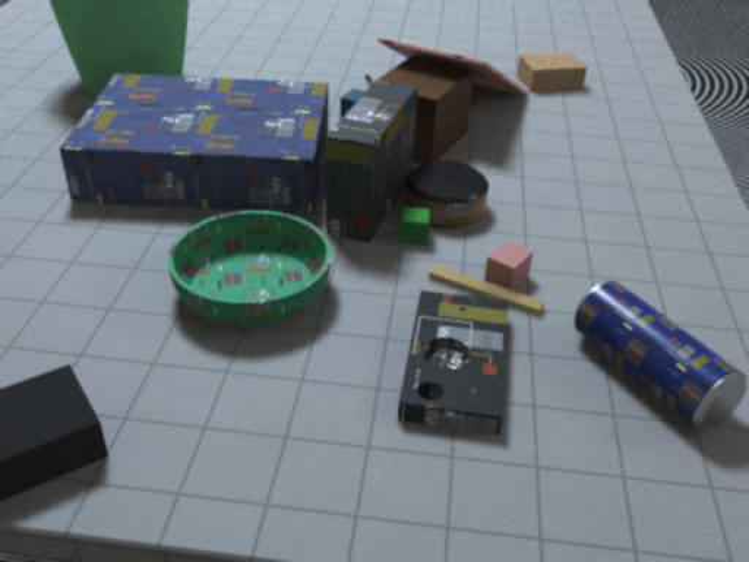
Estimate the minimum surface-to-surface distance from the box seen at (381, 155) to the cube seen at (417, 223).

0.021 m.

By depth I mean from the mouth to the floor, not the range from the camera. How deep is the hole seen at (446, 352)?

0.011 m.

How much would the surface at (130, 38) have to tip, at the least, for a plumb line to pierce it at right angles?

81 degrees.

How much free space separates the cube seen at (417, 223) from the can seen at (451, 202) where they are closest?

0.008 m.

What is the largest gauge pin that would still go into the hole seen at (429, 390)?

0.019 m.

